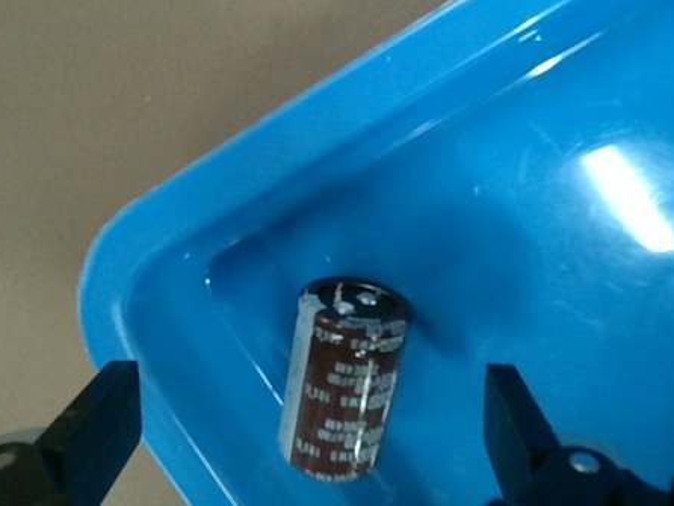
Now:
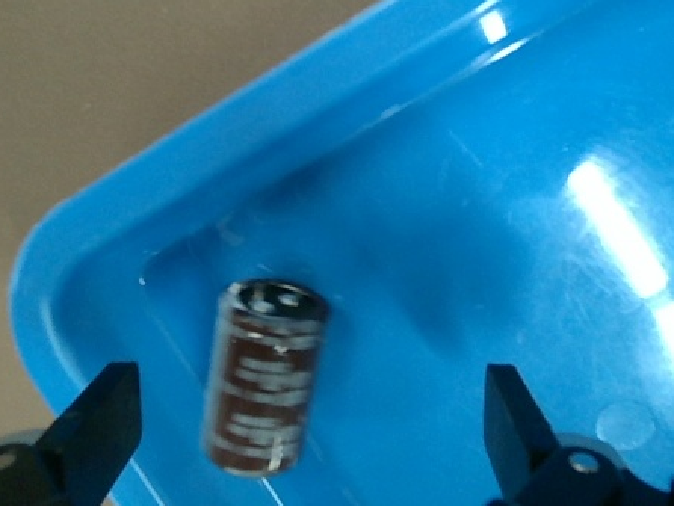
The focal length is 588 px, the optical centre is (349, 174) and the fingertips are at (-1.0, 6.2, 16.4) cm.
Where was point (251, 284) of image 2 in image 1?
[326, 283]
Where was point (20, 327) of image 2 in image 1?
[90, 327]
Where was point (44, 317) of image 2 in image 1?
[115, 318]
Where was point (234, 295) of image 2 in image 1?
[315, 295]
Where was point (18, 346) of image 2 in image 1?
[89, 347]
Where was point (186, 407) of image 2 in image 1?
[260, 410]
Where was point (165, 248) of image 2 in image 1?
[232, 246]
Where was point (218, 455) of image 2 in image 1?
[299, 459]
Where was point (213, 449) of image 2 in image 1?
[296, 453]
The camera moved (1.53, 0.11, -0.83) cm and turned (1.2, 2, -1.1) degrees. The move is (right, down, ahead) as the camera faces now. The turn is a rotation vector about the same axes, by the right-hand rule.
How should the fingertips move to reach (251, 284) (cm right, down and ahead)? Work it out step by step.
In image 1: (326, 283)
Lens distortion: small
Corrected for the turn = (326, 283) rotated by (-1.2, -2, 1.1) degrees = (303, 295)
Parallax in x = 303 - 251 = 52 px
Pixels from centre = 303 - 349 = -46 px
Depth = (focal length * move right - pixels from centre * move ahead) / parallax = (588 * 1.53 - (-46) * (-0.83)) / 52 = (899.64 - 38.18) / 52 = 861.46 / 52 = 16.6 cm
Right of the camera = (x - centre x) * depth / focal length = (251 - 349) * 16.6 / 588 = -2.8 cm
Down from the camera = (y - centre y) * depth / focal length = (284 - 174) * 16.6 / 588 = 3.1 cm
From the fingertips = (right, down, depth) - fingertips = (-2.8, 3.1, 16.6) - (-1.0, 6.2, 16.4) = (-1.8, -3.1, 0.2) cm
Is that point where the fingertips would close? no
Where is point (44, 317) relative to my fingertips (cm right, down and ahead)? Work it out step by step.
In image 1: (115, 318)
Lens distortion: small
Corrected for the turn = (115, 318) rotated by (-1.2, -2, 1.1) degrees = (87, 329)
Parallax in x = 87 - 44 = 43 px
Pixels from centre = 87 - 349 = -262 px
Depth = (focal length * move right - pixels from centre * move ahead) / parallax = (588 * 1.53 - (-262) * (-0.83)) / 43 = (899.64 - 217.46) / 43 = 682.18 / 43 = 15.9 cm
Right of the camera = (x - centre x) * depth / focal length = (44 - 349) * 15.9 / 588 = -8.2 cm
Down from the camera = (y - centre y) * depth / focal length = (317 - 174) * 15.9 / 588 = 3.9 cm
From the fingertips = (right, down, depth) - fingertips = (-8.2, 3.9, 15.9) - (-1.0, 6.2, 16.4) = (-7.2, -2.3, -0.5) cm
Is that point where the fingertips would close? no
